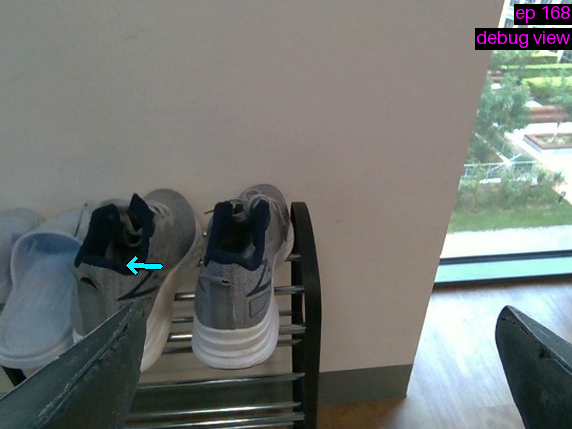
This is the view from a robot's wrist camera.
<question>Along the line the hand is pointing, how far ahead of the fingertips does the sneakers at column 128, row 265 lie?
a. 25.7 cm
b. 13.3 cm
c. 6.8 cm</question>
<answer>a</answer>
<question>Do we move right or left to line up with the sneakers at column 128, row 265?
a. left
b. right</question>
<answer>a</answer>
